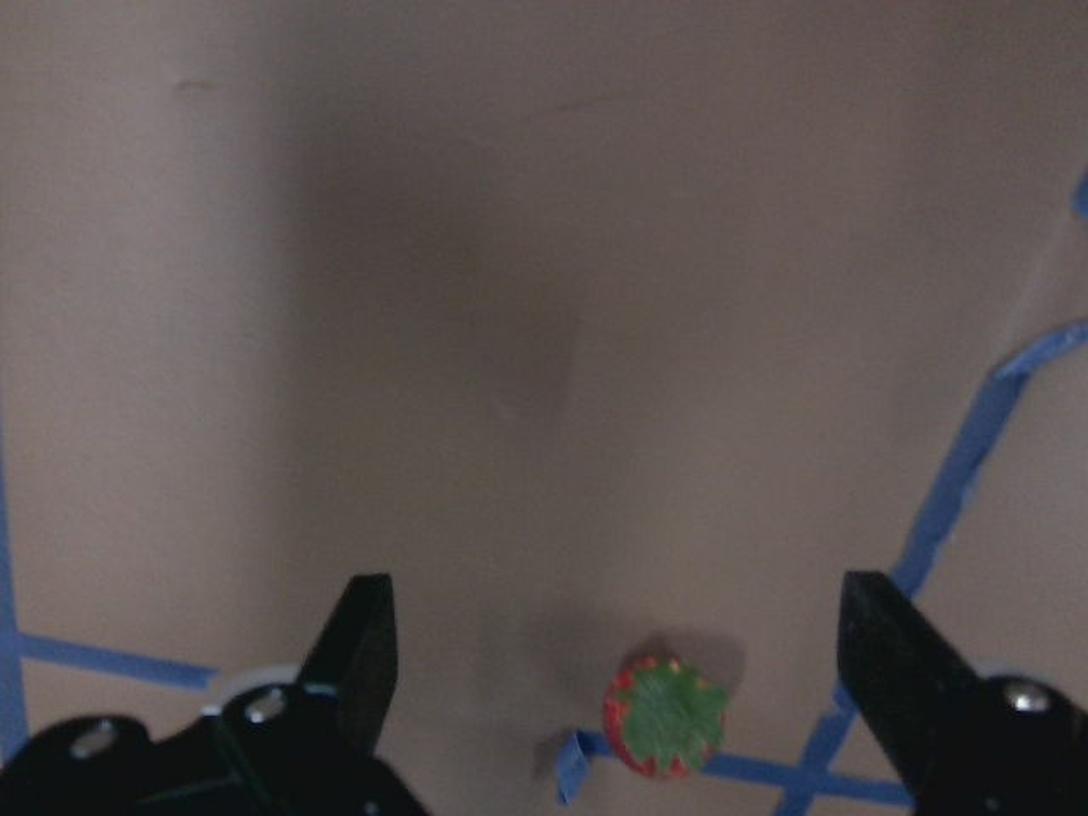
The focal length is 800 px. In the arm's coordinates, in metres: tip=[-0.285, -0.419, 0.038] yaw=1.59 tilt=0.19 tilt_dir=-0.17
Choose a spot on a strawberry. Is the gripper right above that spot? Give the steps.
Strawberry: at (663, 713)
Going straight down, the gripper lands at: (613, 493)
Error right in the image ≈ 0.013 m
Error up in the image ≈ -0.052 m
Image right, in the arm's axes = (cos(yaw), sin(yaw)) = (cos(1.59), sin(1.59)) = (-0.019, 1.000)
Image up, in the arm's axes = (-sin(yaw), cos(yaw)) = (-1.000, -0.019)
Move = error right · image right + error up · image up = 0.013 · (-0.019, 1.000) + (-0.052) · (-1.000, -0.019) = (0.052, 0.014) m
Goal = tip + move = (-0.285, -0.419) + (0.052, 0.014) = (-0.233, -0.405) m
Distance to move = √(0.052² + 0.014²) = 0.054 m
Lined up (within 0.02 m)? 0.054 ≥ 0.02, so no
